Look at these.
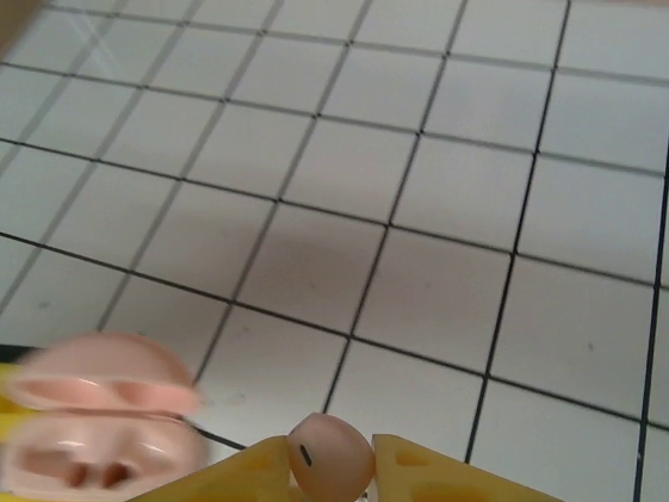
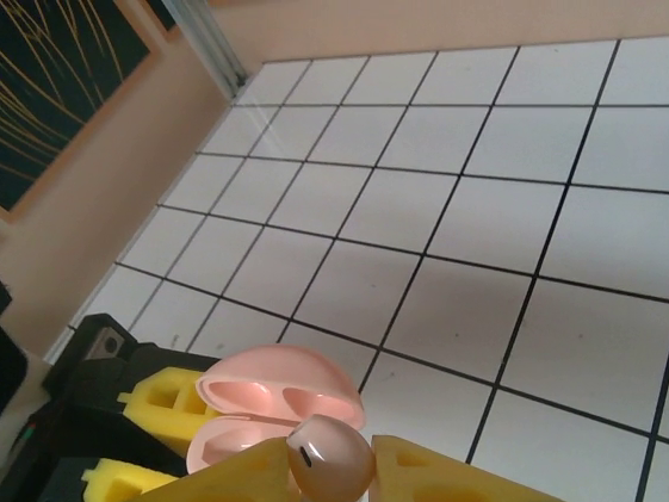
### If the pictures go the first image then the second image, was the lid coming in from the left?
Yes

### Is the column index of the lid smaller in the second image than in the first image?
No

